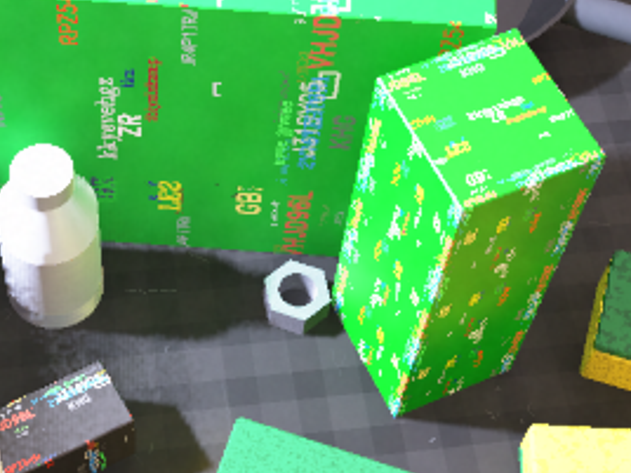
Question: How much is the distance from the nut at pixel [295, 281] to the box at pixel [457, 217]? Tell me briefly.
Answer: Somewhere around 207 mm.

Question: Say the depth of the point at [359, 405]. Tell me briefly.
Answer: I'd say 778 mm.

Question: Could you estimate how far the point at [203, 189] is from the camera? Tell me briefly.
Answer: 767 mm.

